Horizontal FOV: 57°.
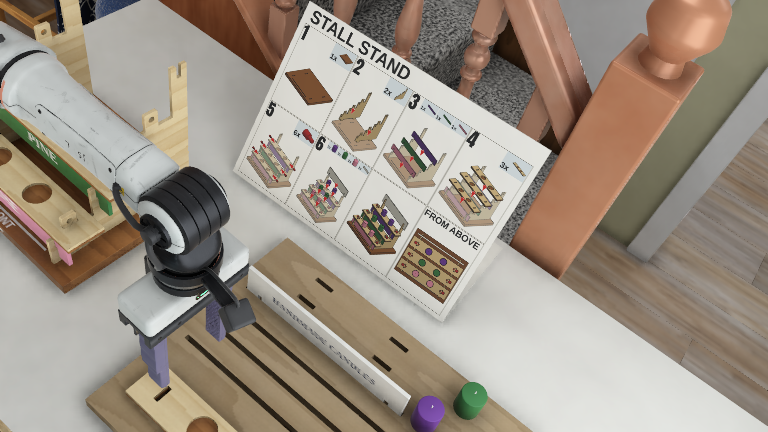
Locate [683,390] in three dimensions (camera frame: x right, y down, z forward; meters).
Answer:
(0.451, 0.263, 1.056)

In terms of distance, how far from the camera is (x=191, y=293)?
660 mm

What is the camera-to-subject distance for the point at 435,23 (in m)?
1.85

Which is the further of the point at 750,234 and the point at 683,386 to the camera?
the point at 750,234

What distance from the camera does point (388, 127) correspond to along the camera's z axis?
1.02m

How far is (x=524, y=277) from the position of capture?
3.716 ft

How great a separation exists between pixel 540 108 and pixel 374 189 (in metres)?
0.27

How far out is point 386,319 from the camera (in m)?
1.01

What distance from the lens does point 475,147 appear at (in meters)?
0.98

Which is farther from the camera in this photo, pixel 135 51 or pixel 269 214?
pixel 135 51

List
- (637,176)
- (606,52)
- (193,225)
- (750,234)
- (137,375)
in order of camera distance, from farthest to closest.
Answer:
(750,234) → (637,176) → (606,52) → (137,375) → (193,225)

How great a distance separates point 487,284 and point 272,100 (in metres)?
0.45

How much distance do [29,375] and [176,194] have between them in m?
0.46

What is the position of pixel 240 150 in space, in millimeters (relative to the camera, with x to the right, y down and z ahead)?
(-243, -111, 1185)

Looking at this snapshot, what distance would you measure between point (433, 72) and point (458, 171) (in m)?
0.94

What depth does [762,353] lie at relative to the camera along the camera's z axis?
7.104 ft

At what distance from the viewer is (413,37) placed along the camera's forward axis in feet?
3.69

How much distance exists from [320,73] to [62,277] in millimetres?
464

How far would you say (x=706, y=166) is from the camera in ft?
6.51

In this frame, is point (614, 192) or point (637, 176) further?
point (637, 176)

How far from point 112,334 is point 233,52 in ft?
2.28

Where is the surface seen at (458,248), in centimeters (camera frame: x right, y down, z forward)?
(10.7, 4.7, 101.1)

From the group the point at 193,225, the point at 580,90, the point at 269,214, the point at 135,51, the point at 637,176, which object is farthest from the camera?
the point at 637,176
